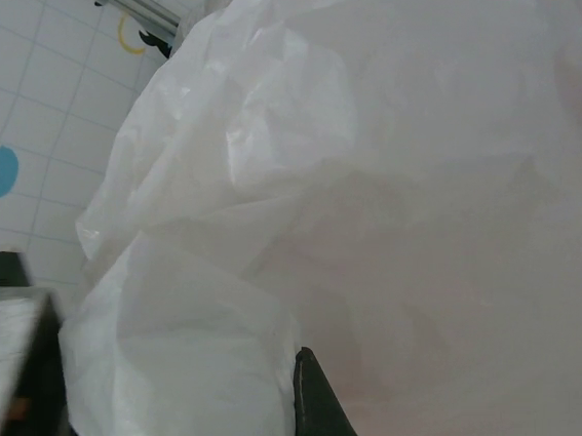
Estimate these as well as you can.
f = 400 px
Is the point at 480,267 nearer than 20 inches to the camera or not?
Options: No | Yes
Yes
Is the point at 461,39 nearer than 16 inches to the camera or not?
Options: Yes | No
Yes
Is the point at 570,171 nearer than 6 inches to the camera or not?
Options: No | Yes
No
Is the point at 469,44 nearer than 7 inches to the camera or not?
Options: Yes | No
No
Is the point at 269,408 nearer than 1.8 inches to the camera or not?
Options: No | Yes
No
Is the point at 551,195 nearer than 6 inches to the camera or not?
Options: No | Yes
No
